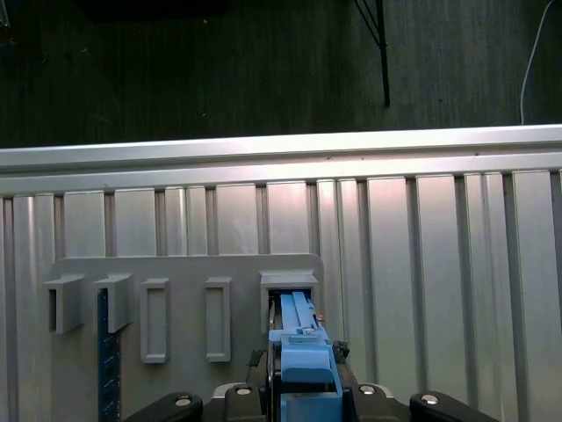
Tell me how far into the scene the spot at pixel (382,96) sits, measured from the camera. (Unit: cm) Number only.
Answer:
111.7
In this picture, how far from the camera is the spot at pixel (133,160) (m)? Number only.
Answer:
0.270
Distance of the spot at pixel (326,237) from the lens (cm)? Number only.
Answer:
27.3
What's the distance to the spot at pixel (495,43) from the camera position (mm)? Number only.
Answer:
1151
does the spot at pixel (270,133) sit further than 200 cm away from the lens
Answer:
Nope.
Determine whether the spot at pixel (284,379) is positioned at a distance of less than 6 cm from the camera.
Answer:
Nope.
